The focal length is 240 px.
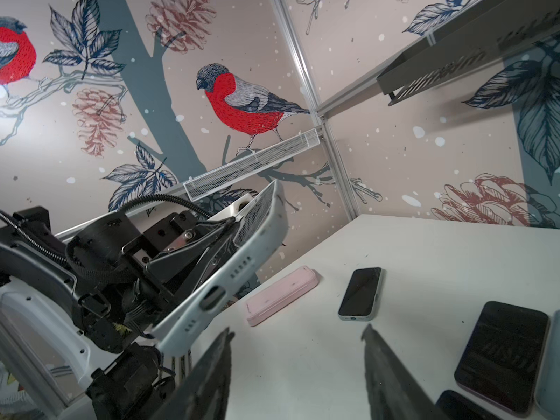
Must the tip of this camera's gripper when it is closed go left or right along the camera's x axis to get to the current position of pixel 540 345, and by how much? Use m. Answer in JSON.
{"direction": "right", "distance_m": 0.316}

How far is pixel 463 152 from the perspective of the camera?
20.92 inches

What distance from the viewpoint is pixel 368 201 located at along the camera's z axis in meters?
0.884

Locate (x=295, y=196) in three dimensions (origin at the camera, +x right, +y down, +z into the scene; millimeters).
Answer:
(65, -48, 895)

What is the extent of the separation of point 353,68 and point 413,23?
203 mm

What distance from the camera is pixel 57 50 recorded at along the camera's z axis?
0.635 m

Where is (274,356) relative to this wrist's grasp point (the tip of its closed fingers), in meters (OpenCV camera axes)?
(-0.017, 0.222, 0.380)

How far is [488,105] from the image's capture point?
1.496 ft

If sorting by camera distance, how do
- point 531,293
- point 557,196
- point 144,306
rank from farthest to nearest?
point 557,196 → point 531,293 → point 144,306

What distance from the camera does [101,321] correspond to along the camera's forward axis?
29.2 cm

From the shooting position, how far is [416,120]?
0.601m

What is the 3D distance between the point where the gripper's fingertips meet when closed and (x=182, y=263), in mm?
137

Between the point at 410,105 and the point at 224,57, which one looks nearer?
the point at 410,105

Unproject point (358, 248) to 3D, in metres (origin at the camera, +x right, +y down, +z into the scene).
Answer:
(0.242, 0.109, 0.704)

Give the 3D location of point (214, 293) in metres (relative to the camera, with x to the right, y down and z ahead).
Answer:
(-0.025, 0.030, 0.095)

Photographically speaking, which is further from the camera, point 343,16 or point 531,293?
point 343,16

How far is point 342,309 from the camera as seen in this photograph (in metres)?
0.485

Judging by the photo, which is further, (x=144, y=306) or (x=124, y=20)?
(x=124, y=20)

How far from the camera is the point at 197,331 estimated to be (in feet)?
0.325

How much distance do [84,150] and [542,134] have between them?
1.036m

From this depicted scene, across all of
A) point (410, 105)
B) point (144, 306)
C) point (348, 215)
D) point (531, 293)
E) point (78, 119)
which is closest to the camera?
point (144, 306)

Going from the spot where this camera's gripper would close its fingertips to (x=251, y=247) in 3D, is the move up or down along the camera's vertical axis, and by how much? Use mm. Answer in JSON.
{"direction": "up", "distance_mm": 37}

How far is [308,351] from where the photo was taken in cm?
44.4

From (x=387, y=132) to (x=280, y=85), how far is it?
1.355 ft

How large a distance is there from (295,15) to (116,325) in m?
0.943

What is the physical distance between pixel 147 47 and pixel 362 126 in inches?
26.76

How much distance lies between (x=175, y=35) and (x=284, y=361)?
0.867 m
